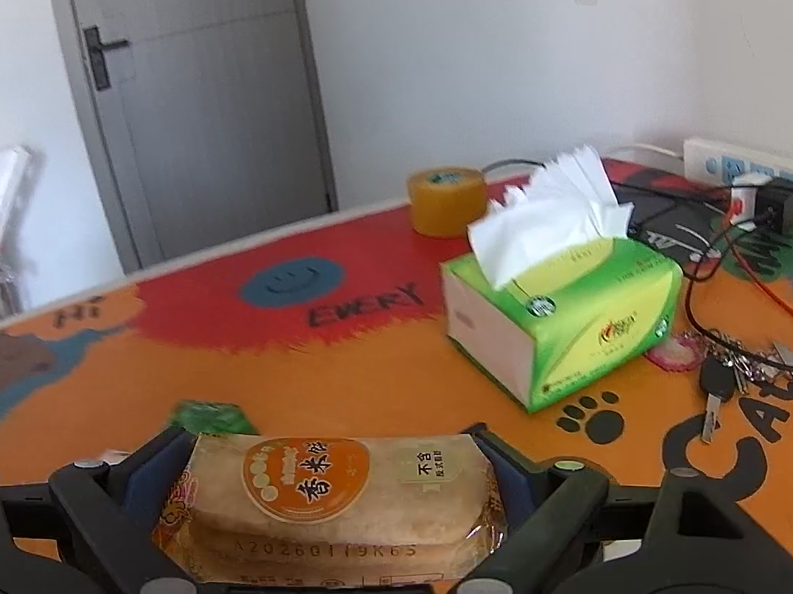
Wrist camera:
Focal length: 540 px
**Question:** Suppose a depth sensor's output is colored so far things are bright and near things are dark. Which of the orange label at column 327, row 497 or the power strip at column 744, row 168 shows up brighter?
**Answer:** the power strip

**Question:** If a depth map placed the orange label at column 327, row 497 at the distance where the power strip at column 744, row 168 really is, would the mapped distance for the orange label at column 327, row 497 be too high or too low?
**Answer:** too high

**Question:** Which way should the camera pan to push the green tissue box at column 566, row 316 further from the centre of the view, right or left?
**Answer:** left

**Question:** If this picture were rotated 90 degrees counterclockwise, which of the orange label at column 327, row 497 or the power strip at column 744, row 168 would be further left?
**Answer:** the power strip

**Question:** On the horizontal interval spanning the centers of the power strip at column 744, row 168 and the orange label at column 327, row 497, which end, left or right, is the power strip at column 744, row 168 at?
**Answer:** right

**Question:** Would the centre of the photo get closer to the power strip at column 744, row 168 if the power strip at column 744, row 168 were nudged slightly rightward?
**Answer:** no

